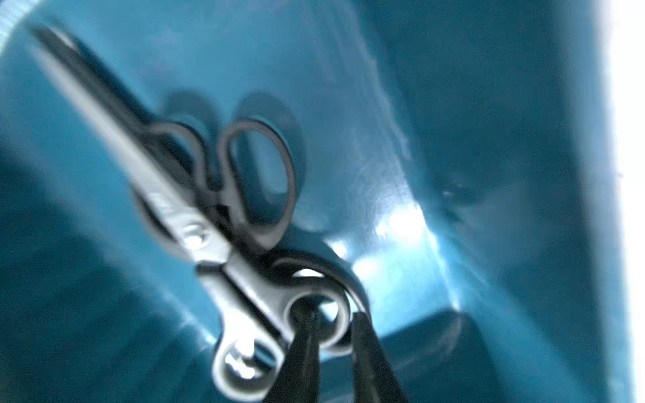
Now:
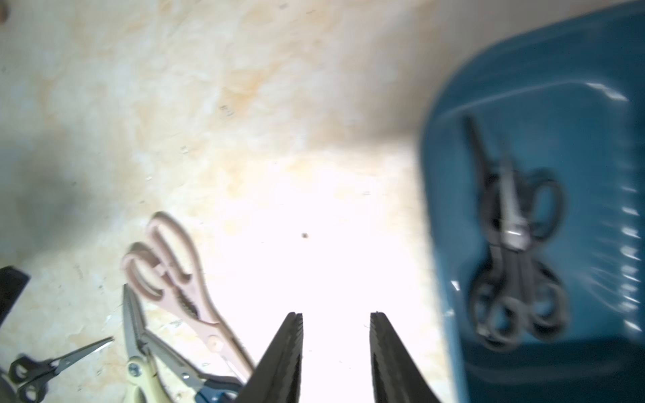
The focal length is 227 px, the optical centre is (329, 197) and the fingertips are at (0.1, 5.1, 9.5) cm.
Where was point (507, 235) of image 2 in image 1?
[190, 252]
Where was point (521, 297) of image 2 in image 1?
[269, 333]
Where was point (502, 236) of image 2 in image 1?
[188, 251]
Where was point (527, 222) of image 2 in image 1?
[215, 216]
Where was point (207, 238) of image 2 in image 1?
out of view
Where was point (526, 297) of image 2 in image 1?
[275, 331]
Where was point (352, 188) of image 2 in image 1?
out of view
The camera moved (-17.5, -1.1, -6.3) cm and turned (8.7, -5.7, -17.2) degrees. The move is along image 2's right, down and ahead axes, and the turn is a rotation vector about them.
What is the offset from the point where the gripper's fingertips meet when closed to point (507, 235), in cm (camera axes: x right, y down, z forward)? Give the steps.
Same point in image 1: (190, 252)
Lens distortion: small
With the camera's turn undone = (190, 252) rotated by (-8.7, 5.7, 17.2) degrees = (200, 245)
Disparity in x = 200 - 507 = -307 px
Pixels from centre = 200 - 329 = -129 px
Depth = (focal length * move right - pixels from centre * move ahead) / disparity = (227 * (-17.5) - (-129) * (-6.3)) / (-307) = (-3972.5 - 812.7) / (-307) = -4785.2 / (-307) = 15.6 cm
Right of the camera = (x - centre x) * depth / focal length = (507 - 329) * 15.6 / 227 = 12.2 cm
Down from the camera = (y - centre y) * depth / focal length = (235 - 197) * 15.6 / 227 = 2.6 cm
From the fingertips = (right, down, depth) - fingertips = (12.2, 2.6, 15.6) - (0.1, 5.1, 9.5) = (12.1, -2.5, 6.1) cm
If I closed now, would that point be between the fingertips? no
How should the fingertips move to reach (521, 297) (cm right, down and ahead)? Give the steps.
Same point in image 1: (269, 333)
Lens distortion: small
With the camera's turn undone = (269, 333) rotated by (-8.7, 5.7, 17.2) degrees = (242, 356)
Disparity in x = 242 - 521 = -279 px
Pixels from centre = 242 - 329 = -87 px
Depth = (focal length * move right - pixels from centre * move ahead) / disparity = (227 * (-17.5) - (-87) * (-6.3)) / (-279) = (-3972.5 - 548.1) / (-279) = -4520.6 / (-279) = 16.2 cm
Right of the camera: about 13.8 cm
Down from the camera: about 6.7 cm
From the fingertips = (right, down, depth) - fingertips = (13.8, 6.7, 16.2) - (0.1, 5.1, 9.5) = (13.7, 1.6, 6.7) cm
If I closed now, would that point be between the fingertips? no
